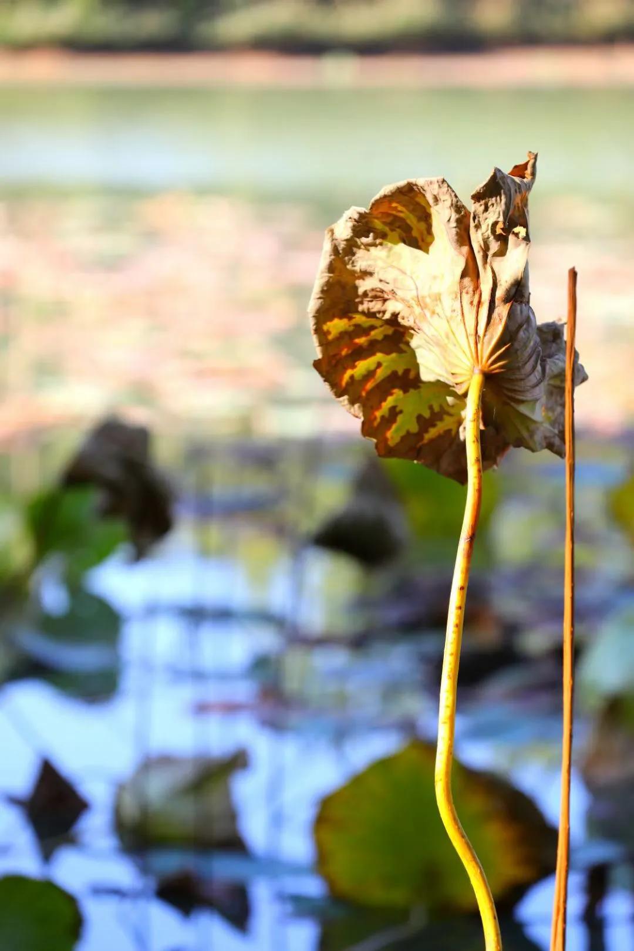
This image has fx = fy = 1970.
**Question:** Estimate the actual length of the green lily pad at [415, 842]. [feet] Answer in JSON.
**Answer:** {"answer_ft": 1.0}

**Question:** In terms of depth, which comes first from the camera: the dry brown leaf fragment at [440, 320] or the green lily pad at [415, 842]? Answer in JSON.
**Answer:** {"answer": "dry brown leaf fragment"}

